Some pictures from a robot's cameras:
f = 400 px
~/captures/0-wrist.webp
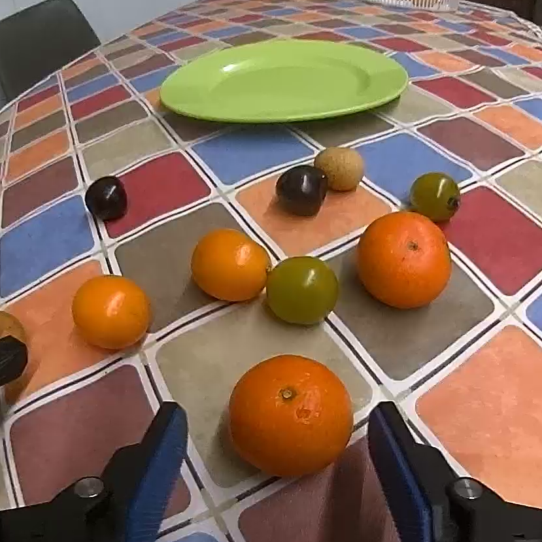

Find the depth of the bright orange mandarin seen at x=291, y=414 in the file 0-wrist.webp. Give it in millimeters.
112 mm
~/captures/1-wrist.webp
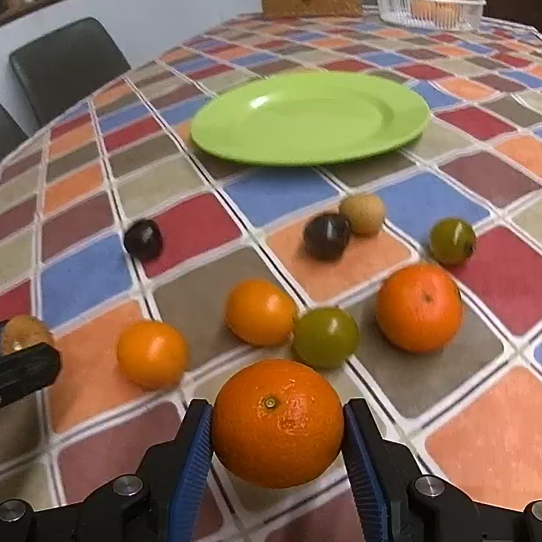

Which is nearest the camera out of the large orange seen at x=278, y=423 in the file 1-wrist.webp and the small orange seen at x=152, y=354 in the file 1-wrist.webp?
the large orange
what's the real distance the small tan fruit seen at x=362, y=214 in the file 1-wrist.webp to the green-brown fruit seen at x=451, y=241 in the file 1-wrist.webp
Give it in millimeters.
54 mm
